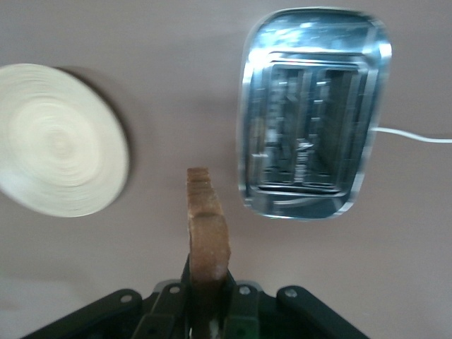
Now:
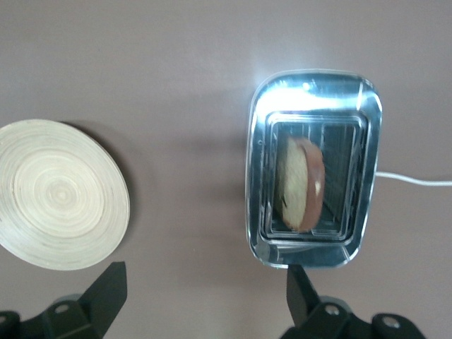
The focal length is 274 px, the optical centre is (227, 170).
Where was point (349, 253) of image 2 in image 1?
[341, 205]
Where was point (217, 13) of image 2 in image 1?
out of view
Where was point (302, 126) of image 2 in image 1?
[300, 71]
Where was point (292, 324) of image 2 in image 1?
[285, 274]
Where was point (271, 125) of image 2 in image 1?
[267, 69]
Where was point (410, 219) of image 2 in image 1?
[409, 178]
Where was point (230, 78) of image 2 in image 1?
[229, 21]
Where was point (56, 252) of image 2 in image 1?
[58, 200]
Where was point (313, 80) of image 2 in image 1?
[314, 19]
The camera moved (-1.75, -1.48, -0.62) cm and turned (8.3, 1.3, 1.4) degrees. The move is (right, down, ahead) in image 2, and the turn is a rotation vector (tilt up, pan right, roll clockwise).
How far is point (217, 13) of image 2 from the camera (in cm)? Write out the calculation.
Same point in image 1: out of view, so can't triangulate
Depth by eye ≈ 45.9 cm
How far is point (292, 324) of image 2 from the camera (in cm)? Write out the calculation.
Same point in image 1: (285, 274)
Lens distortion: small
Without the rotation = (285, 274) rotated by (-8.3, -1.3, -1.4) degrees = (285, 320)
Shift in x = 285 − 292 = -7 px, too small to triangulate
Depth by eye ≈ 59.9 cm
